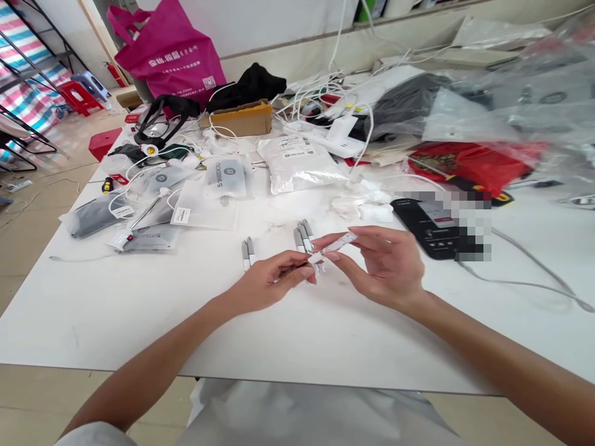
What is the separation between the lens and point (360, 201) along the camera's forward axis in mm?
454

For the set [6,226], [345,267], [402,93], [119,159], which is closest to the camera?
[345,267]

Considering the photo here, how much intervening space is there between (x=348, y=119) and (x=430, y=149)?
0.664 ft

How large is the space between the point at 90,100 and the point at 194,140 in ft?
12.183

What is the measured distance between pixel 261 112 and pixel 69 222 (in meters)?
0.655

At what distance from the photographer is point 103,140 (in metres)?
1.039

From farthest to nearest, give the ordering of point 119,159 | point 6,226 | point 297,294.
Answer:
1. point 6,226
2. point 119,159
3. point 297,294

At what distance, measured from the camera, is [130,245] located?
32.9 centimetres

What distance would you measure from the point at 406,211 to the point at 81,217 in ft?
2.424

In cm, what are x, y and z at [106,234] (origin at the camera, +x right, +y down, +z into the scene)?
(-46.1, 3.6, 35.8)

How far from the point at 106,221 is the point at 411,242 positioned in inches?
23.21

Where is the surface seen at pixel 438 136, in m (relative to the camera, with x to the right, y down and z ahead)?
(0.268, -0.234, 0.519)

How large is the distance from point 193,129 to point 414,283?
806mm

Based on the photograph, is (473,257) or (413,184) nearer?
(473,257)

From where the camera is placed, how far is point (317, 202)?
1.587 ft

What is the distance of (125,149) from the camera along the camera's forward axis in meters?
0.500

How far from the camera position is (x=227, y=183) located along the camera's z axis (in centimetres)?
45.0

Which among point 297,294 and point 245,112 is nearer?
point 297,294

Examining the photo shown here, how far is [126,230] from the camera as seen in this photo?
0.334 meters

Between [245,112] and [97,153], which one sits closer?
[245,112]

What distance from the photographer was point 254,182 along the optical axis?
0.492 meters

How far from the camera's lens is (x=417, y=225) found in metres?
0.464

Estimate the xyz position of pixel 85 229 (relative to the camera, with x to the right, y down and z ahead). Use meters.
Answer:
(-0.511, 0.020, 0.340)
